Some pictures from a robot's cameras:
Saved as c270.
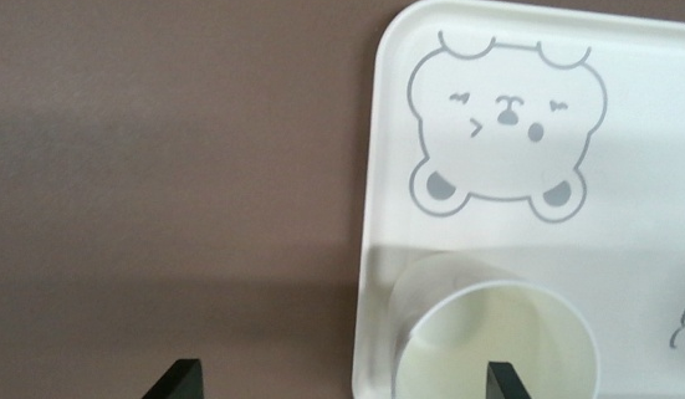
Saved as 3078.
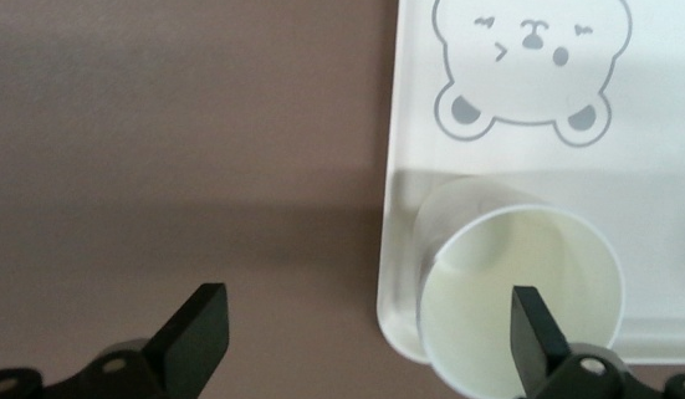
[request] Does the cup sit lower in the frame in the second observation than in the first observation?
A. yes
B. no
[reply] B
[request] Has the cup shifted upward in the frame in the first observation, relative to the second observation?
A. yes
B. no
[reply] B
